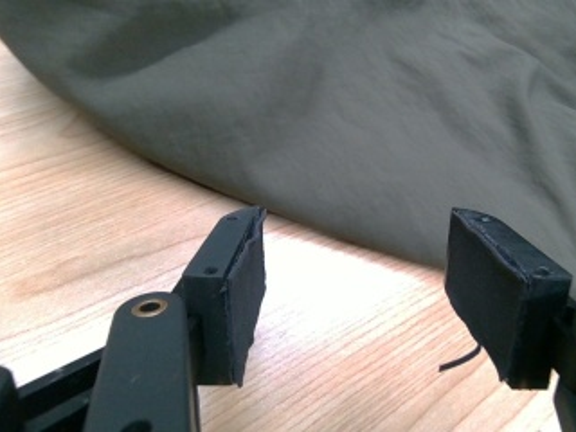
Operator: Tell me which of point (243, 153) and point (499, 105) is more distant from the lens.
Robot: point (499, 105)
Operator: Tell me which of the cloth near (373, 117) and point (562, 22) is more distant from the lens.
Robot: point (562, 22)
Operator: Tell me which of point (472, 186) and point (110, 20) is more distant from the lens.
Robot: point (472, 186)
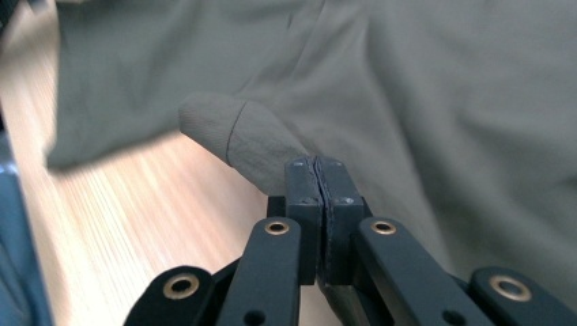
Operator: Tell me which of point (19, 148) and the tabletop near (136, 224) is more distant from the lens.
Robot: point (19, 148)
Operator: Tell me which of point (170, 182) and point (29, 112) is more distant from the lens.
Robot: point (29, 112)
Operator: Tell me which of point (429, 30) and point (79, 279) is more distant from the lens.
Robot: point (429, 30)
